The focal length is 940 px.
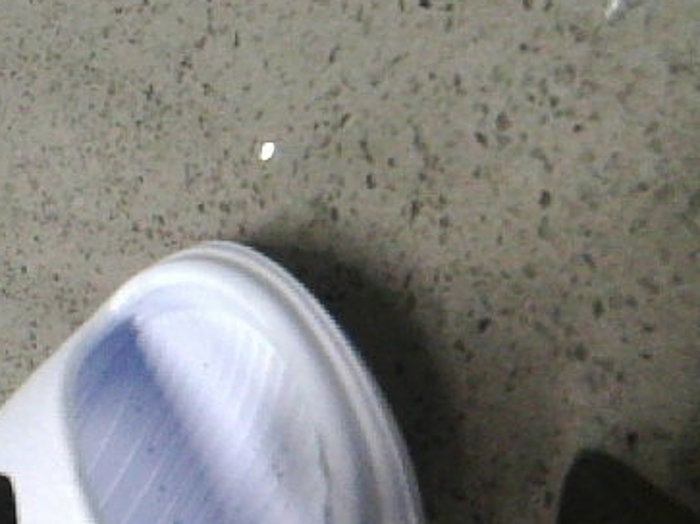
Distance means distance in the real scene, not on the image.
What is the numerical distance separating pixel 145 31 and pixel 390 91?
88mm

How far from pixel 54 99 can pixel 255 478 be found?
14.4cm

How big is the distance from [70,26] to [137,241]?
0.076 m

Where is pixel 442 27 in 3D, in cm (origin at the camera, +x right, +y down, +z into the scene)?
(1.6, -4.2, 17.1)

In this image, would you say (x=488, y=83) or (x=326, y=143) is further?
(x=326, y=143)

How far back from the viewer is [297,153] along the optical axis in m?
0.193

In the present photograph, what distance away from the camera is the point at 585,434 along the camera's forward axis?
0.469 feet

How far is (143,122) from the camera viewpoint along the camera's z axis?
0.766 feet

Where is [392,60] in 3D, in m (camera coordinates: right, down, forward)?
(0.008, -0.038, 0.178)

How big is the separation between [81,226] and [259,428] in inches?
4.04

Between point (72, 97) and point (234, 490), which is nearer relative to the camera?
point (234, 490)

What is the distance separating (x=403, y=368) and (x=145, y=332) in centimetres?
5.8

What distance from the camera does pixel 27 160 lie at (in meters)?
0.273

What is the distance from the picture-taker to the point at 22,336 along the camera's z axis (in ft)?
0.868

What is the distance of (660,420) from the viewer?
136 mm

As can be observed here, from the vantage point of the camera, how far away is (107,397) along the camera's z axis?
0.619 feet

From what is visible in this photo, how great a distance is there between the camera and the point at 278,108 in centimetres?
19.9

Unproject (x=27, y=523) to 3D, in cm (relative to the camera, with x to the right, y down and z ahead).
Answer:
(-5.8, 4.7, 16.8)

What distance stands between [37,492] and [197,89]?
0.099 metres

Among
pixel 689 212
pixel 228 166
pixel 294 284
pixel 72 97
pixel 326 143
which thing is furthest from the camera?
pixel 72 97

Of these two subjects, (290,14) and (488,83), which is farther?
(290,14)

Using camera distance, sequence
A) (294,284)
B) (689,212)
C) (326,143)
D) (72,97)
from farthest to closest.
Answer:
(72,97) → (326,143) → (294,284) → (689,212)

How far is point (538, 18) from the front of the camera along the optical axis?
0.157 meters
